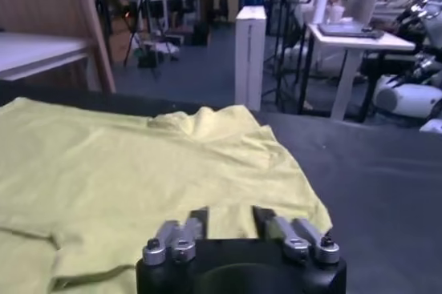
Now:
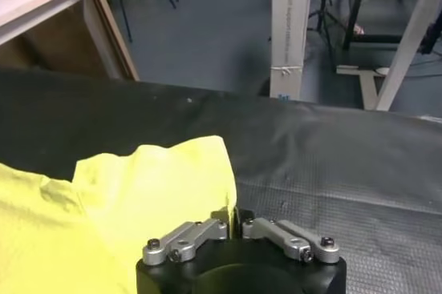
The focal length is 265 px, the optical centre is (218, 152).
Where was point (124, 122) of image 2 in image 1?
[131, 113]
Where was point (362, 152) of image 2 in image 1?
[274, 129]
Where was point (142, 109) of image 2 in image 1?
[143, 108]
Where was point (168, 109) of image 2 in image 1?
[160, 109]
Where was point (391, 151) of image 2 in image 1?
[290, 129]
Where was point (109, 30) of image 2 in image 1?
[105, 80]
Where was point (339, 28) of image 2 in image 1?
[293, 103]
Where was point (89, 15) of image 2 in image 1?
[90, 68]
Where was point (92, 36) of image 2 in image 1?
[89, 84]
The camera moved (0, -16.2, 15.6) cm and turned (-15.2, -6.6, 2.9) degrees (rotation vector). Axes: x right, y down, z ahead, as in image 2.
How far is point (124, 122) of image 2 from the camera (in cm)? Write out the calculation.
In image 1: (131, 113)
Lens distortion: small
Corrected for the turn = (131, 113) rotated by (15.2, 6.6, -2.9) degrees = (155, 43)
Shift in y = 43 - 122 = -79 px
Pixels from centre = 43 - 152 = -109 px
Depth = (focal length × move down - pixels from centre × move ahead) / shift = (265 × (-16.2) - (-109) × 15.6) / (-79) = (-4293 - (-1700.4)) / (-79) = -2592.6 / (-79) = 32.8 cm
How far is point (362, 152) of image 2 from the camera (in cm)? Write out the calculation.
In image 1: (274, 129)
Lens distortion: small
Corrected for the turn = (274, 129) rotated by (15.2, 6.6, -2.9) degrees = (308, 49)
Shift in y = 49 - 152 = -103 px
Pixels from centre = 49 - 152 = -103 px
Depth = (focal length × move down - pixels from centre × move ahead) / shift = (265 × (-16.2) - (-103) × 15.6) / (-103) = (-4293 - (-1606.8)) / (-103) = -2686.2 / (-103) = 26.1 cm
